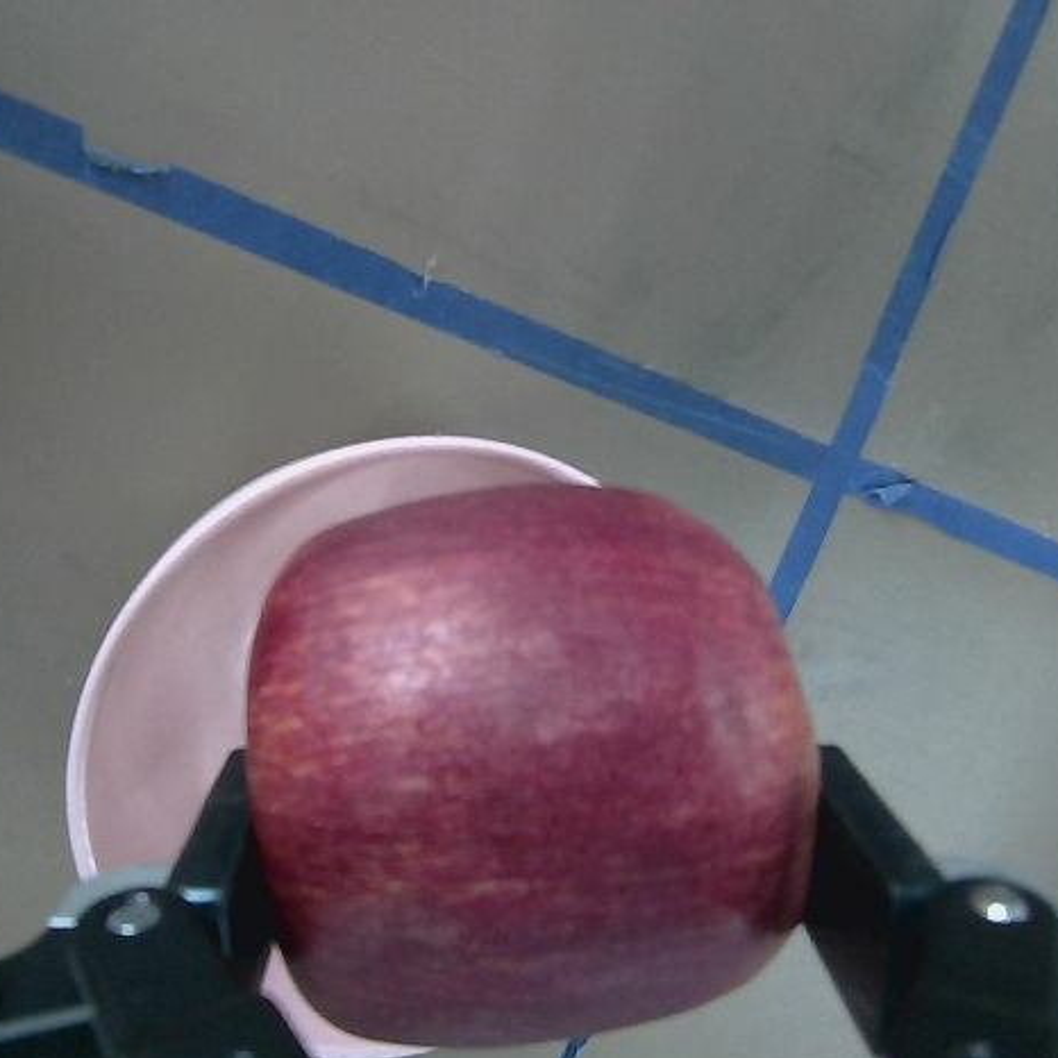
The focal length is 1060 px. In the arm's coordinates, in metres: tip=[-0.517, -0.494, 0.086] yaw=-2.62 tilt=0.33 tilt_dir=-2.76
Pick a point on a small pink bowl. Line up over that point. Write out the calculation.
Small pink bowl: at (162, 702)
Spot straight below the gripper: (533, 798)
Gap right in the image ≈ -0.052 m
Gap up in the image ≈ -0.005 m (measured parallel to the ground, though from here the point appears above the landing spot)
Image right, in the arm's axes = (cos(yaw), sin(yaw)) = (cos(-2.62), sin(-2.62)) = (-0.867, -0.498)
Image up, in the arm's axes = (-sin(yaw), cos(yaw)) = (0.498, -0.867)
Move = gap right · image right + gap up · image up = -0.052 · (-0.867, -0.498) + (-0.005) · (0.498, -0.867) = (0.043, 0.030) m
New position = tip + move = (-0.517, -0.494) + (0.043, 0.030) = (-0.474, -0.464) m
Distance to move = √(0.043² + 0.030²) = 0.052 m
Lined up to begin with (within 0.02 m)? 0.052 ≥ 0.02, so no
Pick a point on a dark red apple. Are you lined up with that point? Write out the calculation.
Dark red apple: at (532, 759)
Spot straight below the gripper: (533, 798)
Gap right in the image ≈ -0.013 m
Gap up in the image ≈ 0.022 m
Image right, in the arm's axes = (cos(yaw), sin(yaw)) = (cos(-2.62), sin(-2.62)) = (-0.867, -0.498)
Image up, in the arm's axes = (-sin(yaw), cos(yaw)) = (0.498, -0.867)
Move = gap right · image right + gap up · image up = -0.013 · (-0.867, -0.498) + 0.022 · (0.498, -0.867) = (0.022, -0.013) m
New position = tip + move = (-0.517, -0.494) + (0.022, -0.013) = (-0.495, -0.507) m
Distance to move = √(0.022² + (-0.013)²) = 0.026 m
Lined up (within 0.02 m)? 0.026 ≥ 0.02, so no
